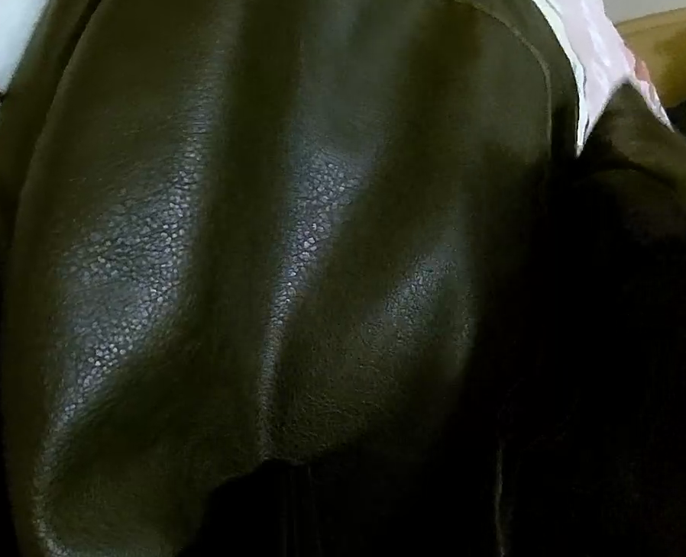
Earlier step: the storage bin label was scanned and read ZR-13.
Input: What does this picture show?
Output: It is a close view of a dark, shiny, leather-like item with a grained surface, probably a garment, with something pale pink and white at the upper right.
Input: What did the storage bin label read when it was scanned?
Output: The storage bin label read ZR-13.
Input: Report the depth difference of the spot at x=412, y=160 with respect to the black grained faux-leather jacket at x=275, y=207. [millimetres] Tell me briefly.
Output: Depth difference is 24mm.
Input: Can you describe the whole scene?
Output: Dark, leather-like material with a pebbled grain and soft folds fills most of the view, catching light along its raised parts. At the upper right there is a pale pink and white material, with a tan surface beyond it. The lower part and right side fall into deep shadow.
